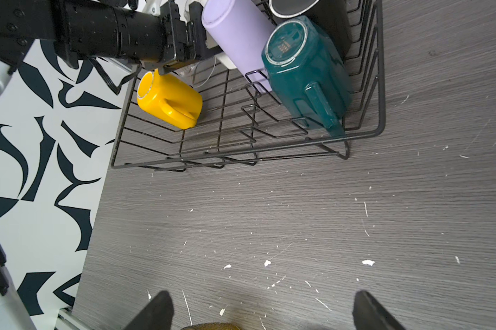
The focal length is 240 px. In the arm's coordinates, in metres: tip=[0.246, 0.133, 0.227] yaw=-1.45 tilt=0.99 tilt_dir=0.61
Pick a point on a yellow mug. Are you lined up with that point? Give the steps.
Yellow mug: at (167, 98)
Spot straight below the gripper: (381, 278)
Offset right in the image ~ -0.281 m
Offset up in the image ~ 0.262 m
Image right, in the arm's axes = (cos(yaw), sin(yaw)) = (cos(-1.45), sin(-1.45)) = (0.121, -0.993)
Image up, in the arm's axes = (-sin(yaw), cos(yaw)) = (0.993, 0.121)
Move = offset right * image right + offset up * image up = -0.281 * (0.121, -0.993) + 0.262 * (0.993, 0.121) = (0.226, 0.311) m
Target = tip + move = (0.246, 0.133) + (0.226, 0.311) = (0.472, 0.444) m
Length of the move = sqrt(0.226**2 + 0.311**2) = 0.384 m
Lined up (within 0.02 m)? 0.384 >= 0.02, so no
